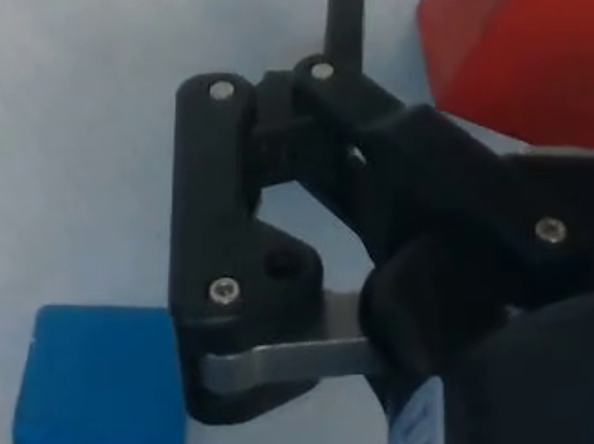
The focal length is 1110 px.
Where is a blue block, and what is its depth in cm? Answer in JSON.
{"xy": [97, 435], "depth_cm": 32.6}
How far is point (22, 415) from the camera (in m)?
0.326
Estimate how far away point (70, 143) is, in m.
0.323
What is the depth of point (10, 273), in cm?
35.0
